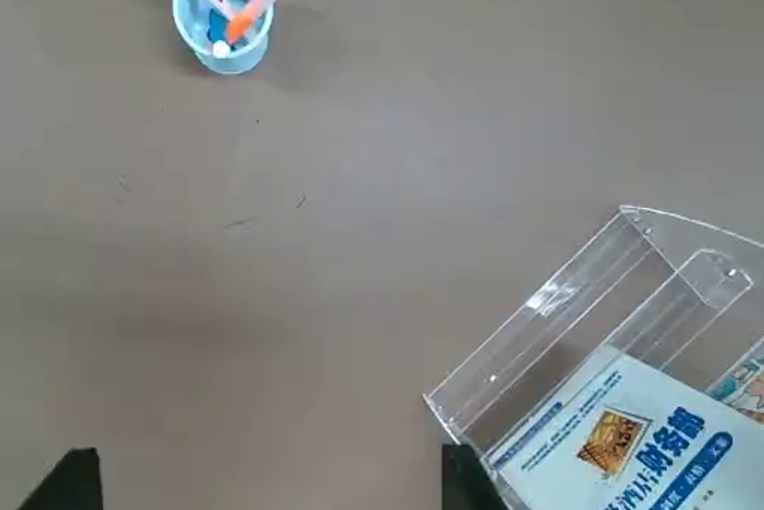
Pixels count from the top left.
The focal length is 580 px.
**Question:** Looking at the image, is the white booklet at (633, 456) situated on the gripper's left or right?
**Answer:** Right.

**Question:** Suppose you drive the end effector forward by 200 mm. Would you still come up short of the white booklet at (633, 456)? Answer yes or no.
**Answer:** Yes.

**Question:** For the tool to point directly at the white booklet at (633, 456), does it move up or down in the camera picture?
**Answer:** Down.

